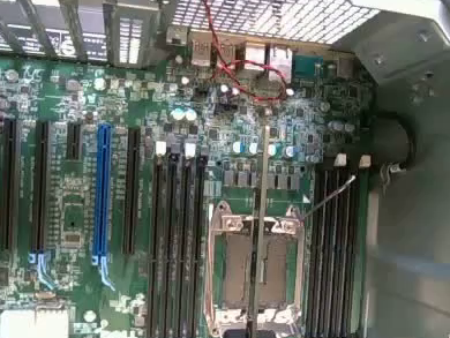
Input: In three-dimensional space, how far apart are the ram @ x=199, y=254 and pixel x=443, y=319? (in m) Return JSON.
Output: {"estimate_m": 0.167}
Input: Which is the far one, pixel x=168, y=242 or pixel x=443, y=319? Return JSON.
Output: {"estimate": "pixel x=168, y=242"}
Input: Work out how far the socket @ x=230, y=278 is from pixel x=168, y=242. (in m) Return JSON.
Output: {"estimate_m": 0.055}
